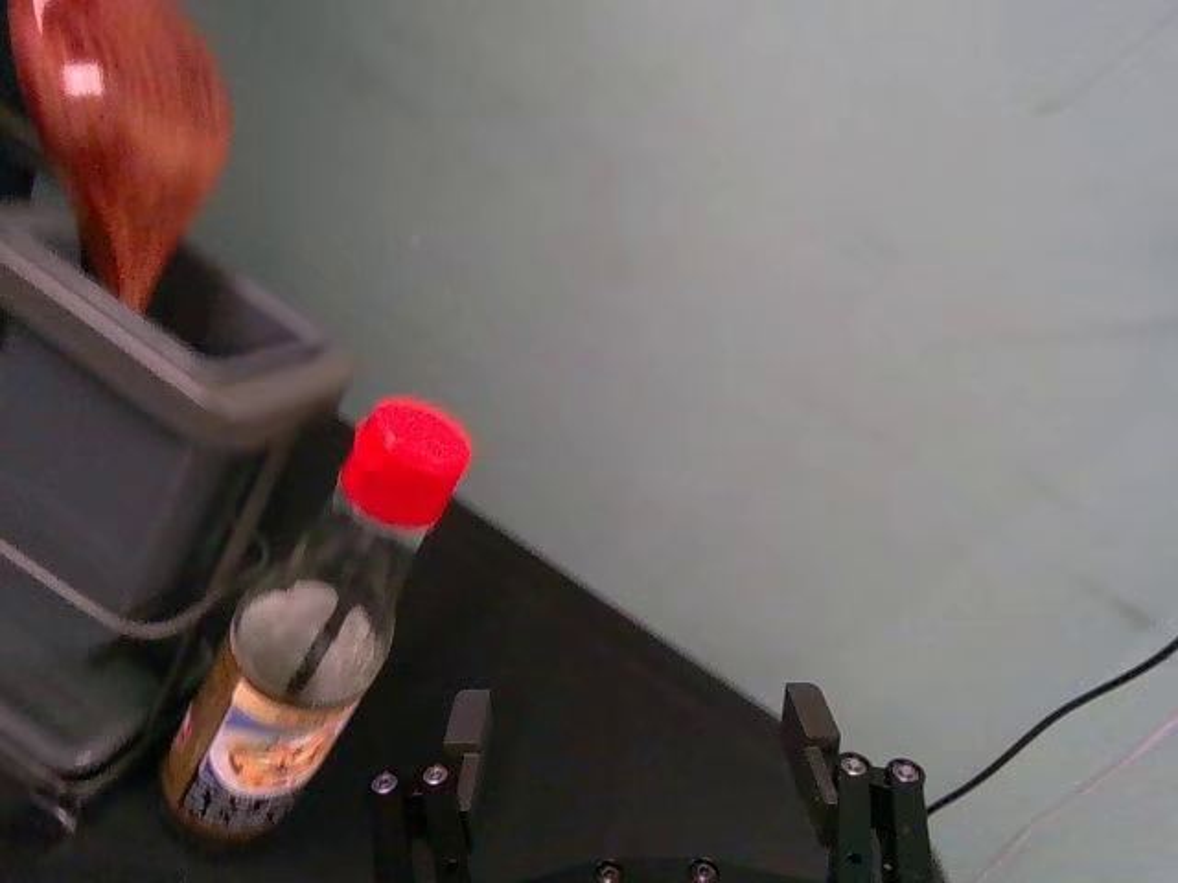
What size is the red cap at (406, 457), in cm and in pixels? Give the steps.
True size: about 3.5 cm
Edge pixels: (374, 519), (433, 407)
Apparent size = sqrt((433 - 374)^2 + (519 - 407)^2) = 127 px
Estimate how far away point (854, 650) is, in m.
0.79
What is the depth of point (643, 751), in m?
0.40
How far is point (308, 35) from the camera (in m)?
0.71
